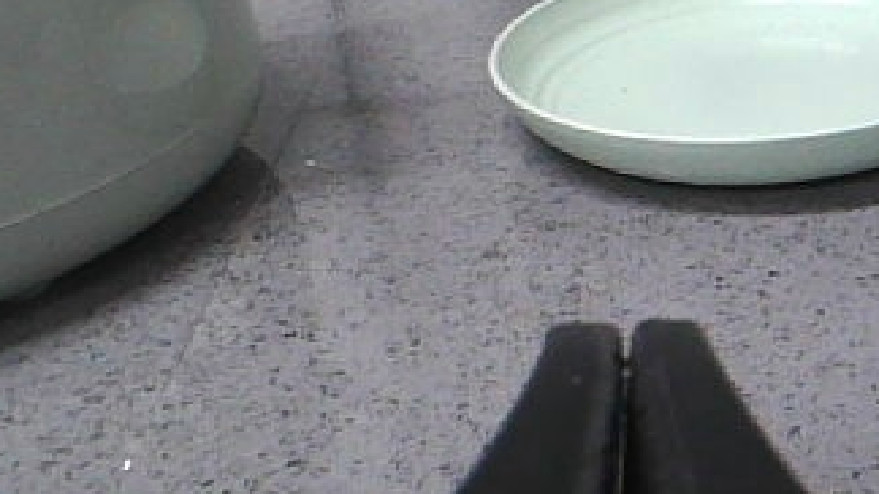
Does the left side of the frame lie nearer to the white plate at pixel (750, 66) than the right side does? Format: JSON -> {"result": "no"}
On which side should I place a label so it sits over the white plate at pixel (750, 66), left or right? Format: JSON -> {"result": "right"}
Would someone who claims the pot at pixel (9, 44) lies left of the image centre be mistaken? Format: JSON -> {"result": "no"}
